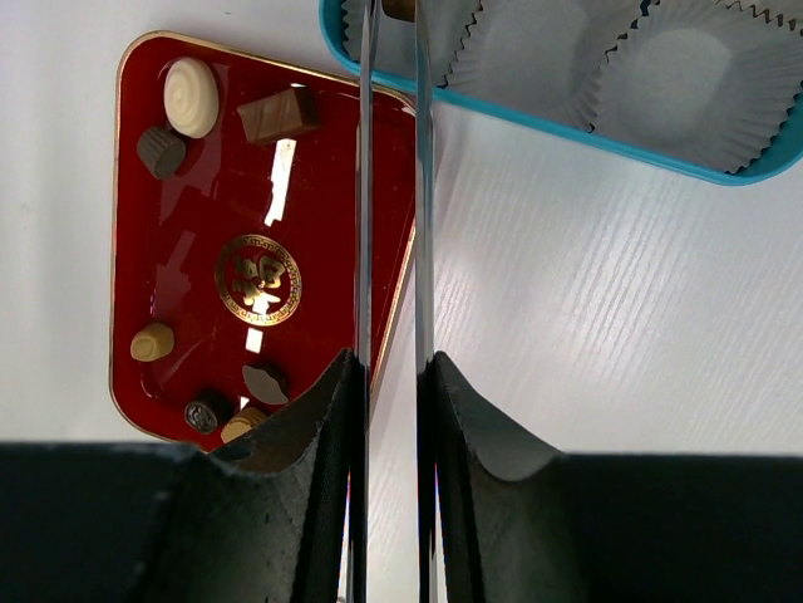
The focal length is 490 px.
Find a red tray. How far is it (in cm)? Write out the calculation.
Pixel: (180, 226)
Endpoints: (230, 399), (239, 51)
Size in pixels = √((239 - 230)² + (399 - 51)²) = 348 px
Actual size ≈ 20.4 cm
Distance from the camera = focal length · actual size / size in pixels = 490 · 20.4 / 348 = 28.7 cm
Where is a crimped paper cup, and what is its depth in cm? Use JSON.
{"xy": [700, 84], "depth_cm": 21.4}
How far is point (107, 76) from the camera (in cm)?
26.6
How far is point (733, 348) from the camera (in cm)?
24.8
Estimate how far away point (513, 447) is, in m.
0.08
